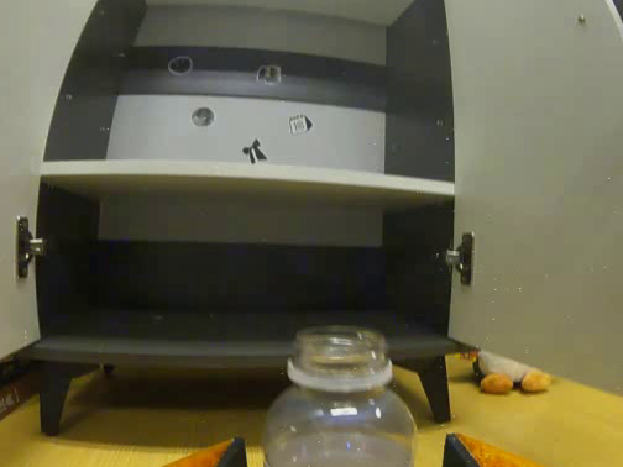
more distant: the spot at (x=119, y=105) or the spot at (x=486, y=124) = spot at (x=119, y=105)
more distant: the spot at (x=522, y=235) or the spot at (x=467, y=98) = spot at (x=467, y=98)
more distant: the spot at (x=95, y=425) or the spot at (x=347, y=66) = spot at (x=347, y=66)
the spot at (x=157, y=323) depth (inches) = 19
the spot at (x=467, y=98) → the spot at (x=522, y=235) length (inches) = 8
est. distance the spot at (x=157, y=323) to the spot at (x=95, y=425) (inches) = 7
